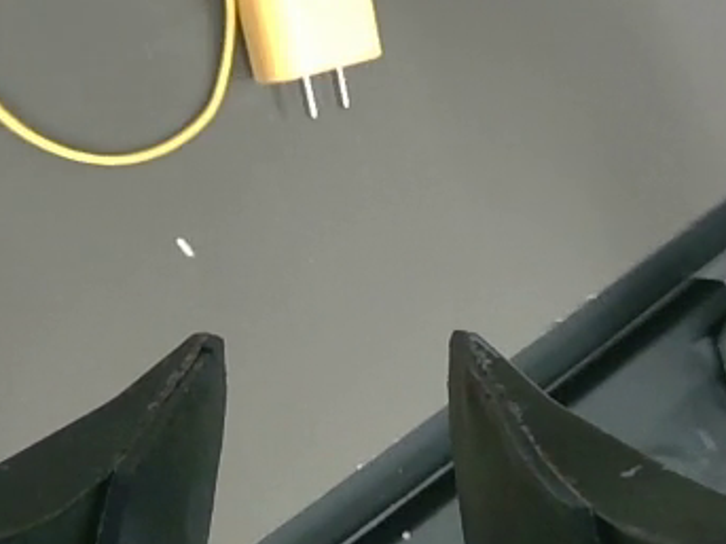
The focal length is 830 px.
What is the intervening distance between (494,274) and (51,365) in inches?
7.07

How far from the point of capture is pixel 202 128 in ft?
0.915

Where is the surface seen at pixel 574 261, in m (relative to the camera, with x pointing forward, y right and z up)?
(0.371, 0.093, 0.005)

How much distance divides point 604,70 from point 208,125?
0.582 ft

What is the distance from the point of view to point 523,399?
10.9 cm

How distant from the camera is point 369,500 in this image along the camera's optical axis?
0.350 m

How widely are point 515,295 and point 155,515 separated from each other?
0.906ft

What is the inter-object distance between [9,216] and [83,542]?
0.679 ft

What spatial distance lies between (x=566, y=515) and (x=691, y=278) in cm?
37.4

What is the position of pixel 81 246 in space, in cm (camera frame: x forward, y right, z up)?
(26.8, -9.3, 0.8)

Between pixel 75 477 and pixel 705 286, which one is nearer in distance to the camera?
pixel 75 477

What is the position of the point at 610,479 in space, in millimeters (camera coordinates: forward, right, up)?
(84, 25, -21)

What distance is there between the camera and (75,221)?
0.265 meters

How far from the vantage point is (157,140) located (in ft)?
0.894

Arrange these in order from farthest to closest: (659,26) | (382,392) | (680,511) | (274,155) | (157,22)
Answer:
1. (659,26)
2. (382,392)
3. (274,155)
4. (157,22)
5. (680,511)

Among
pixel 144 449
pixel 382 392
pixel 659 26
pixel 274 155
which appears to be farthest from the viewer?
pixel 659 26

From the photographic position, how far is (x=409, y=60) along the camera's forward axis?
310 millimetres

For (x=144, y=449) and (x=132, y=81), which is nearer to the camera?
(x=144, y=449)

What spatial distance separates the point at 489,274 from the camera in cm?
34.9

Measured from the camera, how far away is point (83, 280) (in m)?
0.271

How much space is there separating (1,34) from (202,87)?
0.213ft

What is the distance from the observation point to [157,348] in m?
0.288

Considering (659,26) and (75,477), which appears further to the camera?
(659,26)
